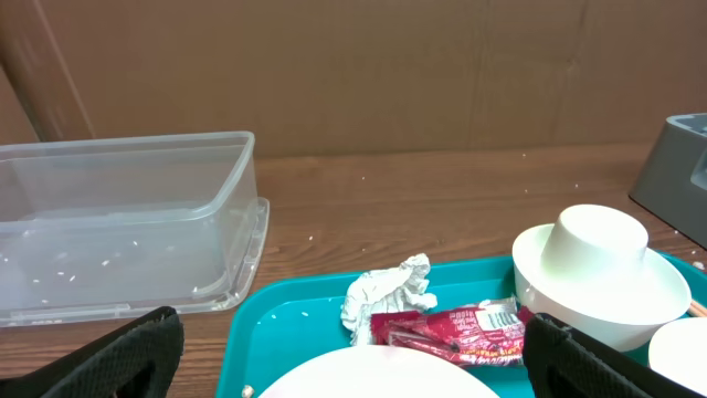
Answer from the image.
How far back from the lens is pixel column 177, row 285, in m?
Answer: 0.318
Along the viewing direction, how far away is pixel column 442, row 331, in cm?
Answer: 27.0
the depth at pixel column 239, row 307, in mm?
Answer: 303
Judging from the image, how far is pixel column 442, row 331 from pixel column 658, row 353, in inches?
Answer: 5.1
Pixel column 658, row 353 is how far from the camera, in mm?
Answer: 214
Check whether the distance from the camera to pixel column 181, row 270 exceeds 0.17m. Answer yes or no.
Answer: yes
